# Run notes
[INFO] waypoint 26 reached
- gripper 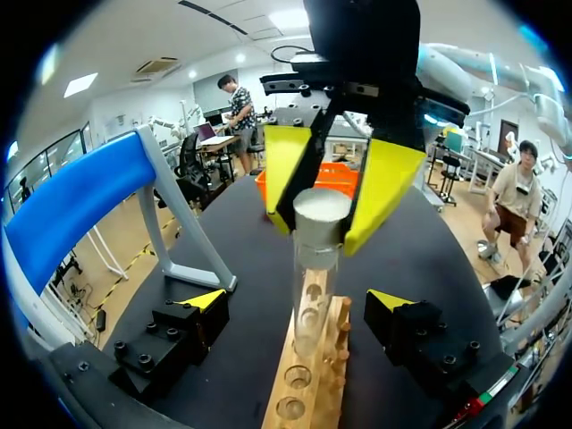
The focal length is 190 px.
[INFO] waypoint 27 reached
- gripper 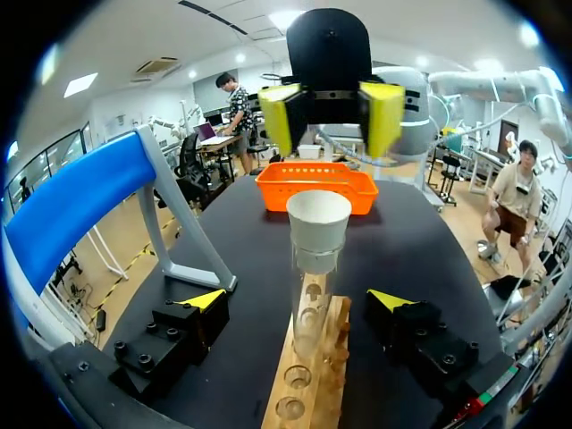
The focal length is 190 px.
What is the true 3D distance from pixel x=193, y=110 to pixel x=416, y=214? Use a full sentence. The distance of pixel x=193, y=110 from pixel x=416, y=214 is about 3498 millimeters.
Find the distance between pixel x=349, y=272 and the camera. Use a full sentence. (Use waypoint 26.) The camera is separated from pixel x=349, y=272 by 311 millimeters.
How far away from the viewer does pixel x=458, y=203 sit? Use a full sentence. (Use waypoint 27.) As far as I can tell, pixel x=458, y=203 is 2014 millimeters from the camera.
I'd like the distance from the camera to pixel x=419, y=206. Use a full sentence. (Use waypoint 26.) Looking through the camera, pixel x=419, y=206 is about 484 millimeters away.
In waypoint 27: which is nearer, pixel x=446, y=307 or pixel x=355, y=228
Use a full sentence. Comparing pixel x=446, y=307 and pixel x=355, y=228, the smaller distance from the camera belongs to pixel x=446, y=307.
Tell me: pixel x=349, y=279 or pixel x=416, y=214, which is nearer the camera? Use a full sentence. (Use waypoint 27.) Looking at pixel x=349, y=279 and pixel x=416, y=214, the camera sits closer to pixel x=349, y=279.
